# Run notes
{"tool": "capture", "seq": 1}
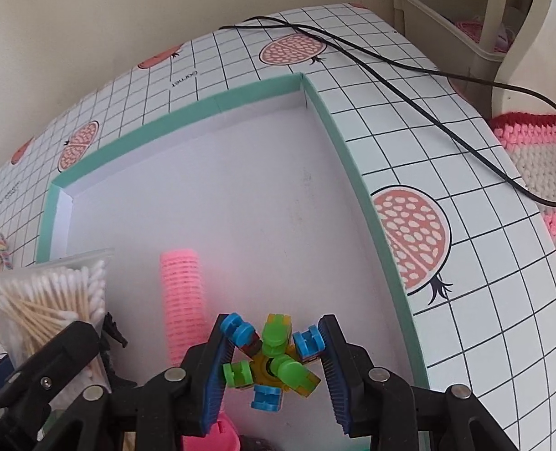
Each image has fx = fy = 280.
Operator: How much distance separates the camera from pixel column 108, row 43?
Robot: Approx. 29.8 cm.
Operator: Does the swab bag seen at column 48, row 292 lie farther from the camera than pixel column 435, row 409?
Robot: Yes.
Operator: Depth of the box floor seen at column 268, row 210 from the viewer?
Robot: Approx. 16.6 cm.
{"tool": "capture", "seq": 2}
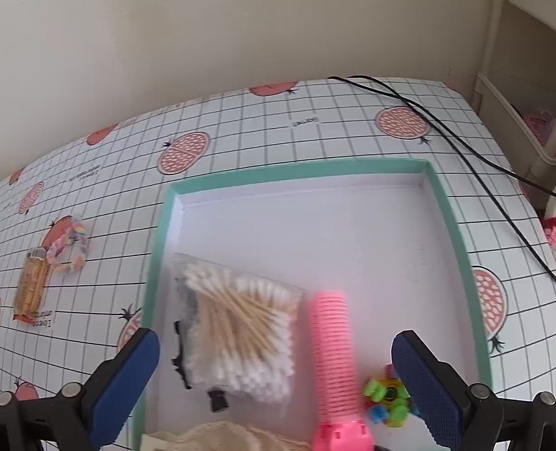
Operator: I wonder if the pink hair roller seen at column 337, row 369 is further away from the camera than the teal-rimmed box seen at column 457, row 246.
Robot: No.
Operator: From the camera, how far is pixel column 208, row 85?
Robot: Approx. 41.5 cm.
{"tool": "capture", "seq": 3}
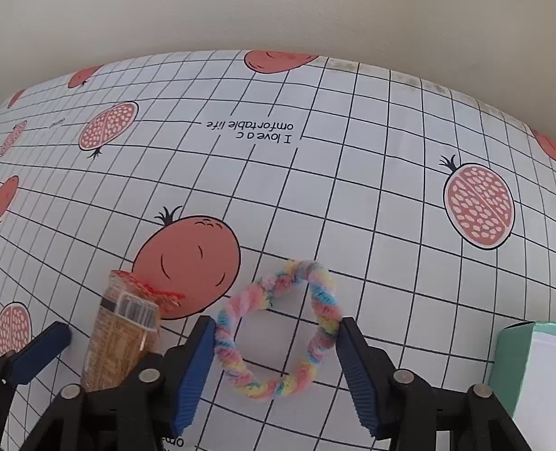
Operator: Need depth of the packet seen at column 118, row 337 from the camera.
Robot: Approx. 11.6 cm.
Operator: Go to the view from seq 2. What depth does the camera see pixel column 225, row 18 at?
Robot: Approx. 32.3 cm.
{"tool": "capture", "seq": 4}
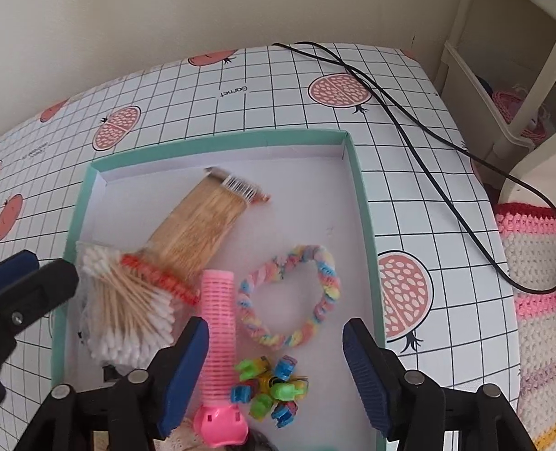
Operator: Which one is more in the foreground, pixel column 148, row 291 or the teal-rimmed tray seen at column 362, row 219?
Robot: Pixel column 148, row 291.
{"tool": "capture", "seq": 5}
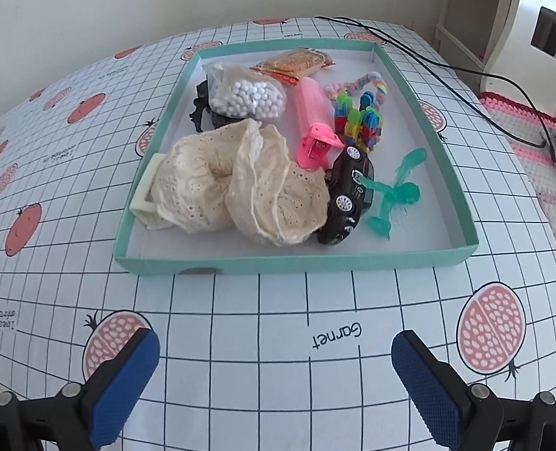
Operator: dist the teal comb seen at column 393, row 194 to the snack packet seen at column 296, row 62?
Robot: Approx. 16.9 cm.
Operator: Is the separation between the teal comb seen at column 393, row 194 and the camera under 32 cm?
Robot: Yes.
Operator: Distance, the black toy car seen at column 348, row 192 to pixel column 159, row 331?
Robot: Approx. 14.8 cm.
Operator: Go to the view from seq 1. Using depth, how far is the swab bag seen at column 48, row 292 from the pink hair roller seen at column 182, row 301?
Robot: Approx. 7.5 cm.
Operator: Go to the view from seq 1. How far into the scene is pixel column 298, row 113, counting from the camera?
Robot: Approx. 19.3 cm.
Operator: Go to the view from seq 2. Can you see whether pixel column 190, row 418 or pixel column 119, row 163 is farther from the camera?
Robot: Pixel column 119, row 163.
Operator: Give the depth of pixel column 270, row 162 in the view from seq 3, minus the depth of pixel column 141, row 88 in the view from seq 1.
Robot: -8.8 cm.
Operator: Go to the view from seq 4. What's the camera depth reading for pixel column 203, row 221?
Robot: Approx. 17.3 cm.
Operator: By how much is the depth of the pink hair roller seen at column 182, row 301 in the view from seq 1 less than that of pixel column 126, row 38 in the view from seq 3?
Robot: 18.7 cm.
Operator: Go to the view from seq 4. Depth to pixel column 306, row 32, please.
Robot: Approx. 35.0 cm.
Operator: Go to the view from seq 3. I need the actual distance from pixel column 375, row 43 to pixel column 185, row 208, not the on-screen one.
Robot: Approx. 25.9 cm.
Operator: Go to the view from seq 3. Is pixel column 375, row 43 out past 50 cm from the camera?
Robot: No.
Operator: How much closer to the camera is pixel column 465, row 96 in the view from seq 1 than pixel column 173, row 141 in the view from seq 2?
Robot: 14.6 cm.
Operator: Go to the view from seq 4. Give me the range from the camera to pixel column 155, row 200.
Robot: Approx. 22.3 cm.
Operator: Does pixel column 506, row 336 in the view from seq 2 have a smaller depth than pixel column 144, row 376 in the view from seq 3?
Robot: No.
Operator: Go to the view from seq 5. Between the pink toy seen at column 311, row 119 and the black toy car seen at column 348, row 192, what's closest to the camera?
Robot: The black toy car.
